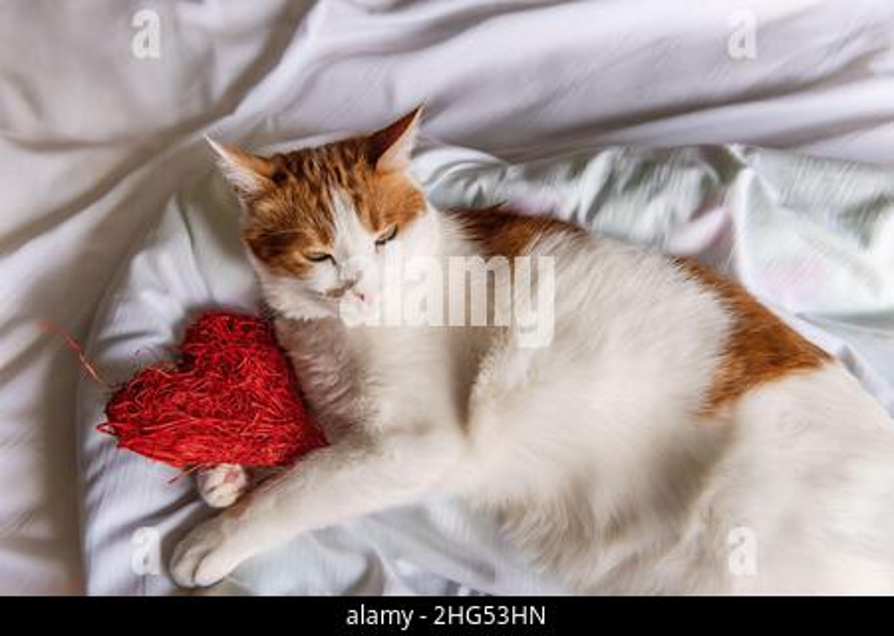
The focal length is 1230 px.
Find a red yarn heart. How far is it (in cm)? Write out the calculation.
Pixel: (217, 400)
Endpoints: (106, 416), (297, 390)
Size in pixels = √((297 - 106)² + (416 - 390)²) = 193 px
Physical size ≈ 10.6 cm
Distance = focal length × physical size / size in pixels = 1230 × 10.6 / 193 = 67.6 cm
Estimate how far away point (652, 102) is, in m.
0.827
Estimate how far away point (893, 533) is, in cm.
61.6
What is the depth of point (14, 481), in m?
0.706
